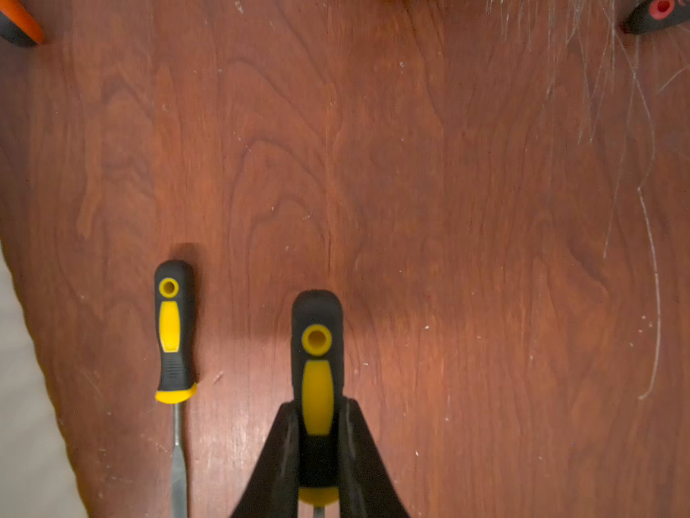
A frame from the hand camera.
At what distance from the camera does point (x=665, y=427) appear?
About 18.8 cm.
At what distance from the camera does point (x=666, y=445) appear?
About 18.8 cm.
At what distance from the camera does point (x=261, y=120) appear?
About 14.5 cm.
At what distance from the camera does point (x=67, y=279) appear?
About 12.9 cm.
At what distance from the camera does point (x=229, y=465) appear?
About 14.2 cm.
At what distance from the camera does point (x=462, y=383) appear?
About 16.5 cm.
